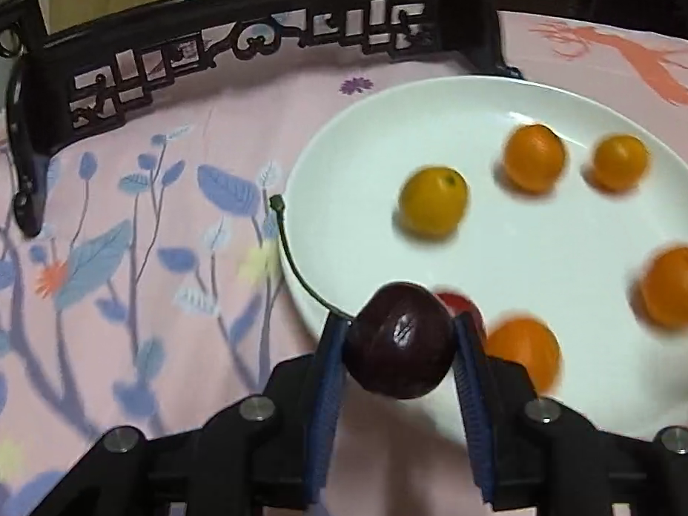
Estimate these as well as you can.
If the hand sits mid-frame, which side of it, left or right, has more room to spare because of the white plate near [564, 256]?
Left.

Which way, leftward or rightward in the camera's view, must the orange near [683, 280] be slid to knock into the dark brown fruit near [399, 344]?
Leftward.

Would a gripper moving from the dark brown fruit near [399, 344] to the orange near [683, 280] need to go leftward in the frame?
No.

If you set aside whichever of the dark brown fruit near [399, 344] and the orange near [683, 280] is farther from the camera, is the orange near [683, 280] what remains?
No.

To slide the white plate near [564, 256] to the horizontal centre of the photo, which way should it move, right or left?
Left.

